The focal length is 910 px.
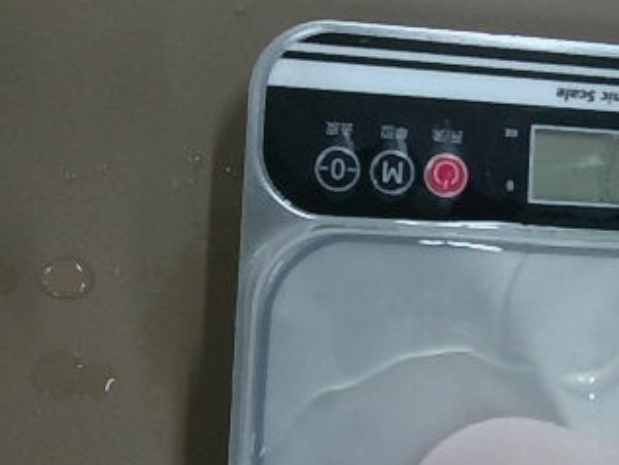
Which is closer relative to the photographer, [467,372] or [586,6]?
[467,372]

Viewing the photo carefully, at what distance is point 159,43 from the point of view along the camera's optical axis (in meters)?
0.249

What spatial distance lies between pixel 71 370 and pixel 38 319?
0.016 m

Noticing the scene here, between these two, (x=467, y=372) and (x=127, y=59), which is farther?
(x=127, y=59)

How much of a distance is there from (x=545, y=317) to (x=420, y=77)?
0.070 metres

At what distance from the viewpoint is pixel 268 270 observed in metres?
0.219

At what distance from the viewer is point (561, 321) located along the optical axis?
0.227m

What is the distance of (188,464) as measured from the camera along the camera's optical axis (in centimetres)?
25.6

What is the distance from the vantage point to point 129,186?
251mm

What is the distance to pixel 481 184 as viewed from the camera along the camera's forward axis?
0.239m

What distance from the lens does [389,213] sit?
23.6 centimetres

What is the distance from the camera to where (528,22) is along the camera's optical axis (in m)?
0.259

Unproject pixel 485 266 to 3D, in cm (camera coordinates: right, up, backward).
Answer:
(4.4, -0.9, -22.4)

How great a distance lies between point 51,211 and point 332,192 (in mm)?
76

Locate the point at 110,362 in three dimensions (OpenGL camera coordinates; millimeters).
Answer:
(-53, -35, -253)

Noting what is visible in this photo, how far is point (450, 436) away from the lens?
0.737ft

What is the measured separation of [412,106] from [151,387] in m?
0.104

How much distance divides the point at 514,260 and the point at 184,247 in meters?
0.090

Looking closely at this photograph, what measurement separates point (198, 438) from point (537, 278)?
4.05 inches

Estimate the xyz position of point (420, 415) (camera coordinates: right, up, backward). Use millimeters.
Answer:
(27, -45, -224)
